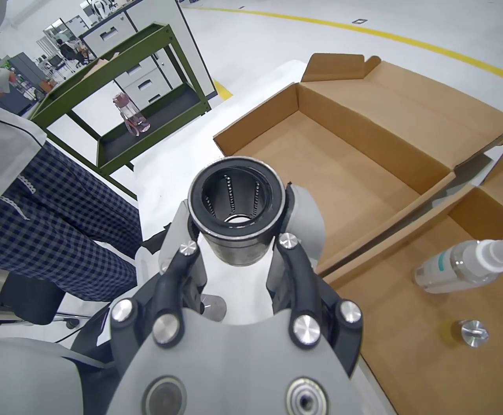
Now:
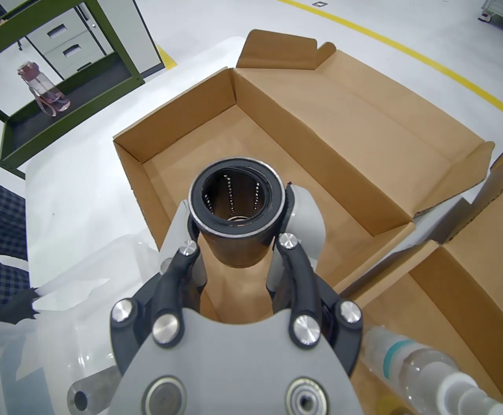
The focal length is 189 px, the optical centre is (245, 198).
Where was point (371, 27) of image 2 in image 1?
[412, 37]
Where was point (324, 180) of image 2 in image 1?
[379, 157]
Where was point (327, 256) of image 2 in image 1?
[385, 214]
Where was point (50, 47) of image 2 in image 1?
[128, 82]
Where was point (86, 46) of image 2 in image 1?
[156, 81]
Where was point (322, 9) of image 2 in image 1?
[363, 26]
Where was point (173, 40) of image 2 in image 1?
[224, 71]
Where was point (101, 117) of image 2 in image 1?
[191, 129]
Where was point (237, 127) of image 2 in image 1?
[300, 127]
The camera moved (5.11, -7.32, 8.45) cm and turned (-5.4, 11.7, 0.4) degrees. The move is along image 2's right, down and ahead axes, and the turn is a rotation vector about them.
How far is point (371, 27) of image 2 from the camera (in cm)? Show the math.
Match in image 1: (412, 37)
Lens distortion: too large to triangulate
Depth by eye ≈ 139.1 cm
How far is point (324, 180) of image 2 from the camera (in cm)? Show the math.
Match in image 1: (379, 157)
Lens distortion: too large to triangulate
Depth by eye ≈ 24.1 cm
